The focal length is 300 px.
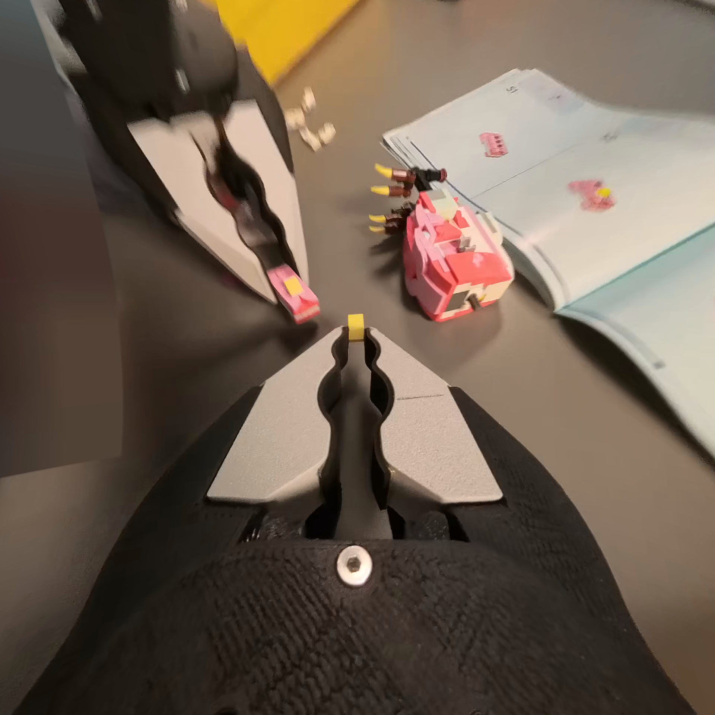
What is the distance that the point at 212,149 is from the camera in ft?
0.59

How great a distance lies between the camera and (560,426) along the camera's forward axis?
5.45 inches

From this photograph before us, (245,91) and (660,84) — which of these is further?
(660,84)

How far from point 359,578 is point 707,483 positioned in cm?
15.6

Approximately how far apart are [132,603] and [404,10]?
0.51 m

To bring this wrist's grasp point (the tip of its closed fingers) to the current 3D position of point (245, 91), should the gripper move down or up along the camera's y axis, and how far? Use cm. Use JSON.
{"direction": "up", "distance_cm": 13.2}

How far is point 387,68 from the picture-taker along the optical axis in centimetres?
28.6

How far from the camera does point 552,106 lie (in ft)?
0.72

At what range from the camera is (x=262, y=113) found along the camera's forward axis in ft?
0.55

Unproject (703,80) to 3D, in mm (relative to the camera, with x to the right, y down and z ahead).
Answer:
(235, -188, 204)

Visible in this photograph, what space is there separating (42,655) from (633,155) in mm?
399

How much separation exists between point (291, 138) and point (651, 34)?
29.4cm

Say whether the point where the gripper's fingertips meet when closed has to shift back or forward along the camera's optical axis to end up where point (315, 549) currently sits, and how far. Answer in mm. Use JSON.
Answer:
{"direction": "back", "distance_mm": 101}

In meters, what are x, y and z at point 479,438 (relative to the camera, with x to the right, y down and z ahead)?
(0.032, 0.021, 0.078)

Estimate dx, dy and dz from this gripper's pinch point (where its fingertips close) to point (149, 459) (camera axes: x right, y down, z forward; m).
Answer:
(-0.118, 0.071, 0.017)

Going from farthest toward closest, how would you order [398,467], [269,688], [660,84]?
1. [660,84]
2. [398,467]
3. [269,688]

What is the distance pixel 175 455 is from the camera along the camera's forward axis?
168 mm

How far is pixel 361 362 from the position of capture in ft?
0.56

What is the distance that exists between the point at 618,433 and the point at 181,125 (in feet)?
0.88

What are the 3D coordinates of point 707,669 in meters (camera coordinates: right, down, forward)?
(0.118, 0.105, 0.101)

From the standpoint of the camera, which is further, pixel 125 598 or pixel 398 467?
pixel 398 467

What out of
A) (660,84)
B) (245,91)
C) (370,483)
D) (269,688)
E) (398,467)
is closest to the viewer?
(269,688)

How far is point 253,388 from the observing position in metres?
0.10

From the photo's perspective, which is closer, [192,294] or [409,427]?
[409,427]

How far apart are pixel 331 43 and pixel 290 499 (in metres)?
0.46

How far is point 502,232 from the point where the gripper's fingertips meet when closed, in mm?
102

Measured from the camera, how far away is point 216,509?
63 millimetres
